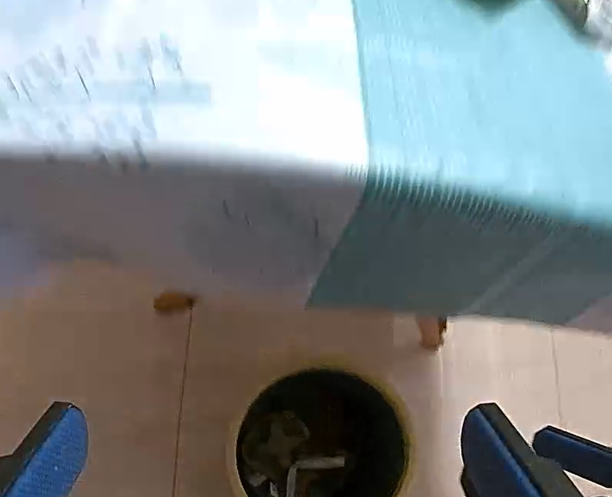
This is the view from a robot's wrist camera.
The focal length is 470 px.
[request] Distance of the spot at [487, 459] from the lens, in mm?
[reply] 96 mm, roughly.
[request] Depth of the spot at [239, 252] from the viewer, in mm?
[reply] About 247 mm from the camera.
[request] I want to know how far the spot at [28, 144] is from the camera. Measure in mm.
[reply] The depth is 182 mm.
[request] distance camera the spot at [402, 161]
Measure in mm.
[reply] I'd estimate 213 mm.
